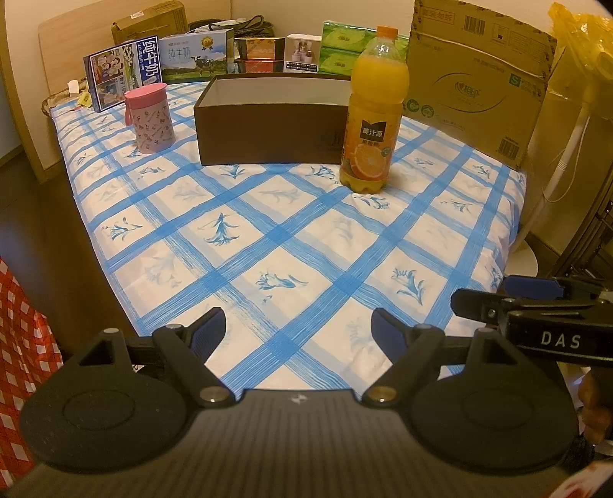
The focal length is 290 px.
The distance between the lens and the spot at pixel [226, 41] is 822mm.
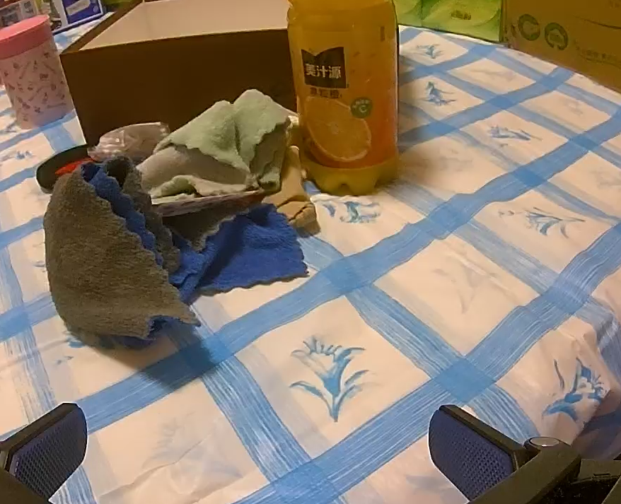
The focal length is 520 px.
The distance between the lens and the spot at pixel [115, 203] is 322mm.
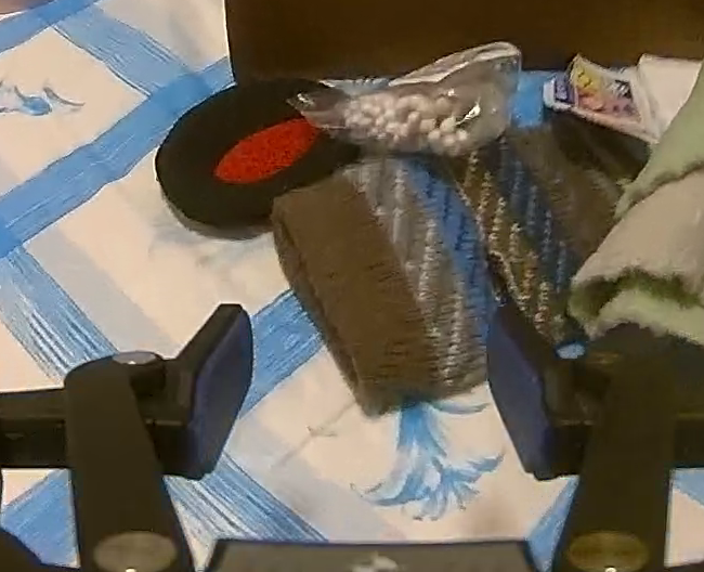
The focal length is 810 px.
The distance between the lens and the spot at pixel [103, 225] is 301mm.
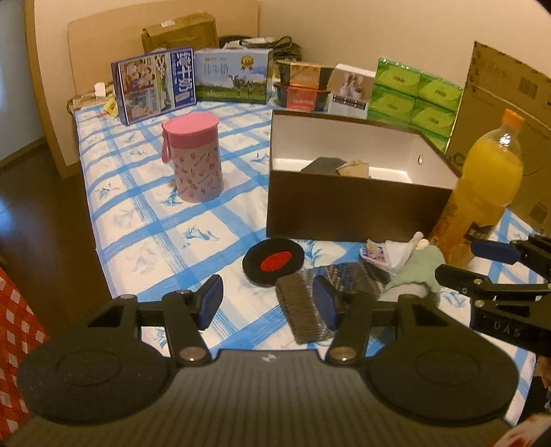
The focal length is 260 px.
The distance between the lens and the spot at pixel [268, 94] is 877mm.
